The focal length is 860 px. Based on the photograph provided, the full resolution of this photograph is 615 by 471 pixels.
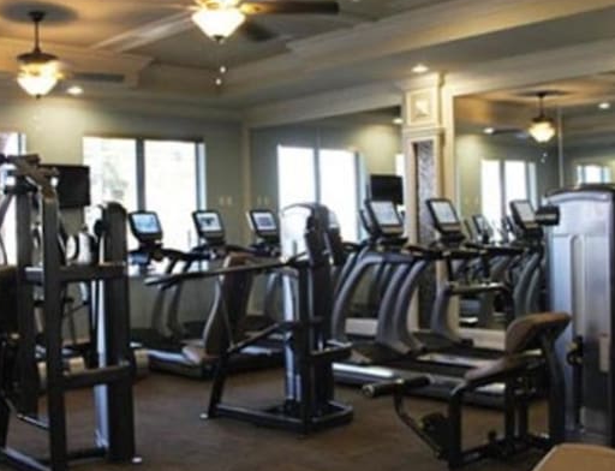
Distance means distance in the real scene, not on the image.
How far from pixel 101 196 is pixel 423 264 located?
13.9 ft

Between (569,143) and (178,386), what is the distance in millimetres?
4235

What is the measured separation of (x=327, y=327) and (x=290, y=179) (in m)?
5.39

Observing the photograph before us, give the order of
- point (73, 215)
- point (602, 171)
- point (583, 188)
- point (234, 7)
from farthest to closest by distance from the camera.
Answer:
point (73, 215)
point (602, 171)
point (234, 7)
point (583, 188)

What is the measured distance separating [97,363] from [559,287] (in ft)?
8.63

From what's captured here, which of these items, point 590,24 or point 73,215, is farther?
point 73,215

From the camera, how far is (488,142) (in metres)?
8.57

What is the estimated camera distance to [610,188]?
4.14 meters

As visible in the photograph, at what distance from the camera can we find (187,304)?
10.5 meters

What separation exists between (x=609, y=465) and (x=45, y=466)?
3.74 m

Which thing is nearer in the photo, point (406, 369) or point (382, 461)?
point (382, 461)

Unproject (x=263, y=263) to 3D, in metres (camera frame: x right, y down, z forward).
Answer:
(-0.28, 0.18, 5.54)

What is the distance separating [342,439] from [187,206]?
6.03 meters

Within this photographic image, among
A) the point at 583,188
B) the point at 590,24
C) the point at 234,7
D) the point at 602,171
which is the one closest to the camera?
the point at 583,188

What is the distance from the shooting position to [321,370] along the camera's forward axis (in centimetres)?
560

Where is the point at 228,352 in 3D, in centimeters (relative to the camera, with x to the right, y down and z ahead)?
(-52, 78, 569)

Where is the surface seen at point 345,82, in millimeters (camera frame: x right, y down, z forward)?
(402, -1629, 9088)

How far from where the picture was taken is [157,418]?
586 centimetres

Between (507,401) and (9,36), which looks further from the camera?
(9,36)

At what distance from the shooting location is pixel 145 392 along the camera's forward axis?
6.83 m

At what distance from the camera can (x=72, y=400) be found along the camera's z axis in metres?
6.53

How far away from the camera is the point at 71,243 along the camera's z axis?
204 inches

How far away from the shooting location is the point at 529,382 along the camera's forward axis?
4599 mm
